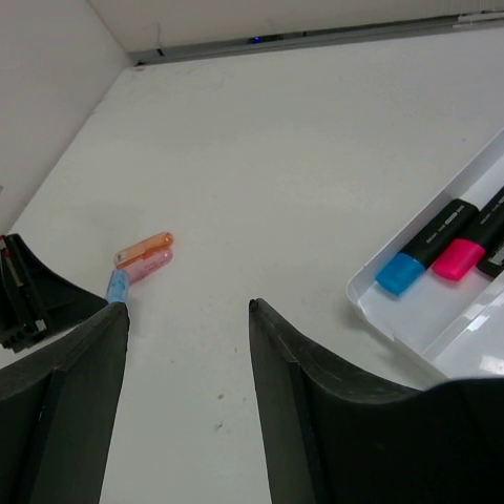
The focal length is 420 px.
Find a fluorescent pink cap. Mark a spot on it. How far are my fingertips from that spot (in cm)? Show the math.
Where the fingertips would meet: pixel (187, 309), depth ≈ 14.9 cm
Fluorescent pink cap: pixel (463, 254), depth ≈ 33.3 cm
Forward = object depth - fingertip depth = 33.3 - 14.9 = 18.4 cm
Right of the fingertips ≈ 21.7 cm
Down from the fingertips ≈ -2.0 cm
Distance = sqrt(forward^2 + right^2 + down^2) = sqrt(18.4^2 + 21.7^2 + (-2.0)^2) = 28.5 cm
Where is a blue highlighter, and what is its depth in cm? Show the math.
Position in the image: (406, 267)
Opposite edges: (384, 289), (469, 204)
Size in pixels = sqrt((469 - 384)^2 + (289 - 204)^2) = 120 px
Actual size ≈ 10.5 cm
Depth = focal length * actual size / size in pixels = 420 * 10.5 / 120 = 36.8 cm
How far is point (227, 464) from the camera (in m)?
0.36
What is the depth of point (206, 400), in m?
0.40
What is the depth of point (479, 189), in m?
0.37
